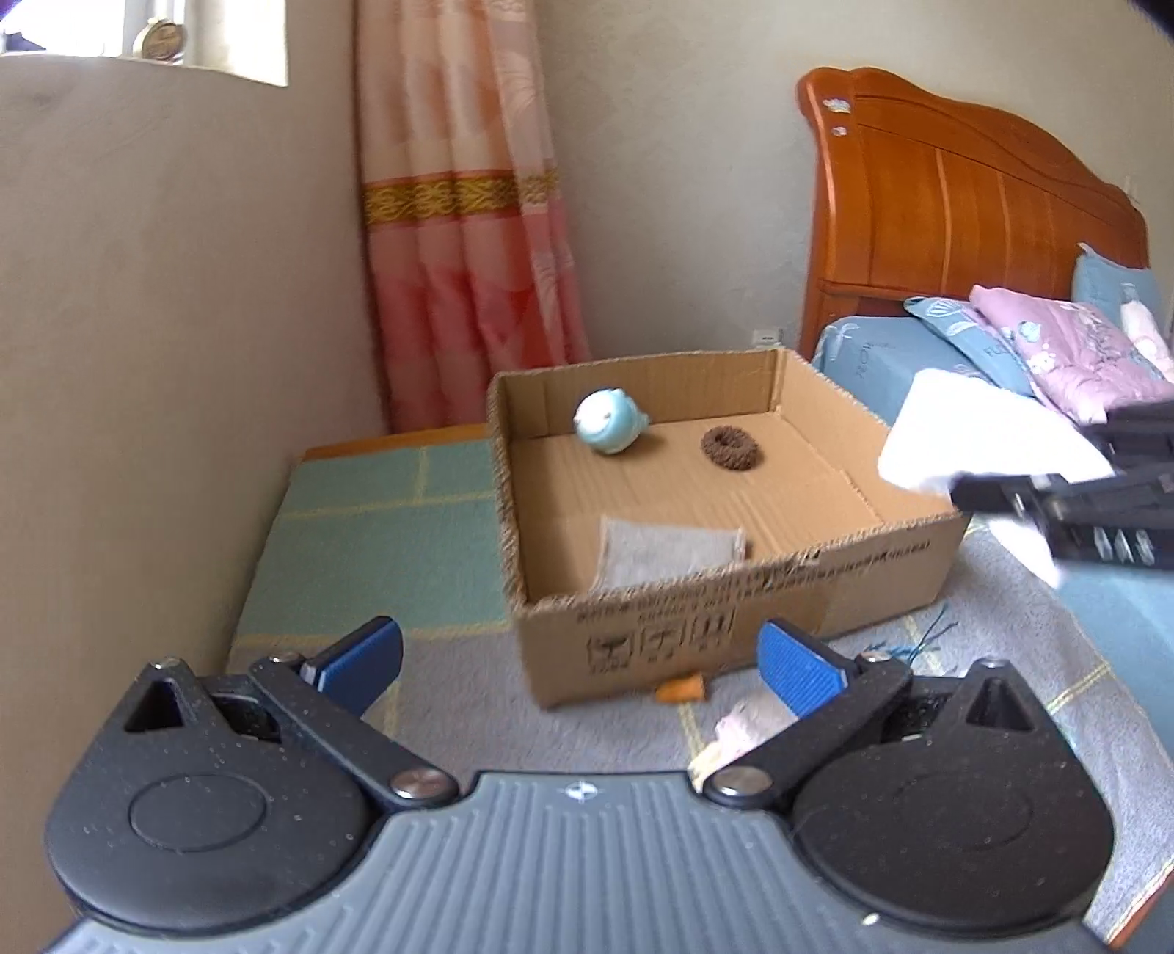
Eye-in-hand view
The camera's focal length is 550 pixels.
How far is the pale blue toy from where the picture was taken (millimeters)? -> It's roughly 391 millimeters from the lens.
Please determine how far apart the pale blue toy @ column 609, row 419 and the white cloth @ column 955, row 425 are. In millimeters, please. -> Around 247 millimeters.
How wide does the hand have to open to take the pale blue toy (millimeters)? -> Around 47 millimeters, I'd say.
